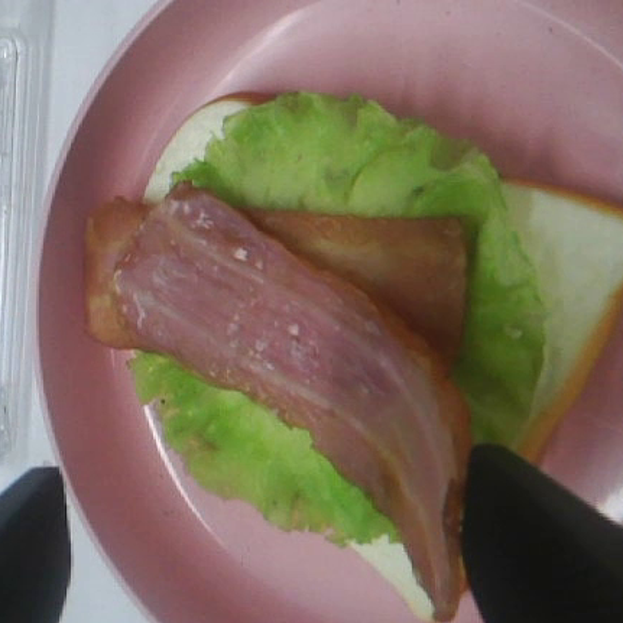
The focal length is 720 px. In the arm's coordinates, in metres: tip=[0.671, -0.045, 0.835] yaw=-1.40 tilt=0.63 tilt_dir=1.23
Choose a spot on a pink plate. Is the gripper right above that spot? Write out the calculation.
Pink plate: at (587, 97)
Spot straight below the gripper: (360, 451)
Offset right in the image ~ 0.039 m
Offset up in the image ~ 0.079 m
Image right, in the arm's axes = (cos(yaw), sin(yaw)) = (cos(-1.40), sin(-1.40)) = (0.170, -0.985)
Image up, in the arm's axes = (-sin(yaw), cos(yaw)) = (0.985, 0.170)
Move = offset right * image right + offset up * image up = 0.039 * (0.170, -0.985) + 0.079 * (0.985, 0.170) = (0.084, -0.025) m
Target = tip + move = (0.671, -0.045) + (0.084, -0.025) = (0.755, -0.070) m
Length of the move = sqrt(0.084**2 + (-0.025)**2) = 0.088 m
Lined up (within 0.02 m)? 0.088 >= 0.02, so no
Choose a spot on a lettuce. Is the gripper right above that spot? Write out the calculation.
Lettuce: at (317, 152)
Spot straight below the gripper: (360, 451)
Offset right in the image ~ -0.019 m
Offset up in the image ~ 0.069 m
Image right, in the arm's axes = (cos(yaw), sin(yaw)) = (cos(-1.40), sin(-1.40)) = (0.170, -0.985)
Image up, in the arm's axes = (-sin(yaw), cos(yaw)) = (0.985, 0.170)
Move = offset right * image right + offset up * image up = -0.019 * (0.170, -0.985) + 0.069 * (0.985, 0.170) = (0.065, 0.030) m
Target = tip + move = (0.671, -0.045) + (0.065, 0.030) = (0.736, -0.015) m
Length of the move = sqrt(0.065**2 + 0.030**2) = 0.072 m
Lined up (within 0.02 m)? 0.072 >= 0.02, so no
